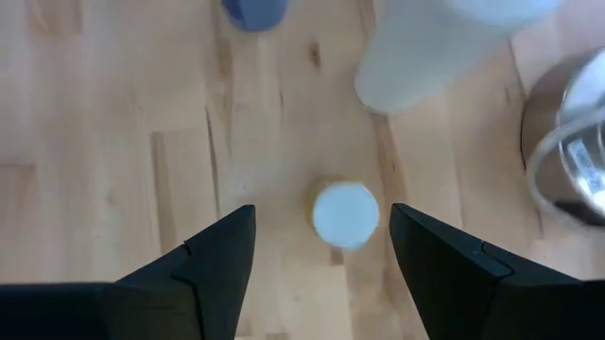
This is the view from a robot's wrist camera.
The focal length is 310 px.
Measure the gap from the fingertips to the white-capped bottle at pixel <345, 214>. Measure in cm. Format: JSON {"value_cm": 1.6}
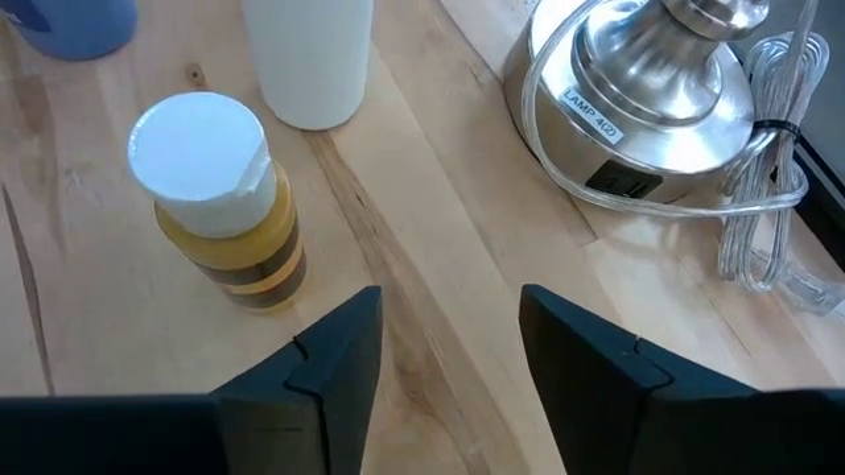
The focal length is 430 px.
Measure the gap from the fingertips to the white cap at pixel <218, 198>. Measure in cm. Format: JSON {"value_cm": 6.2}
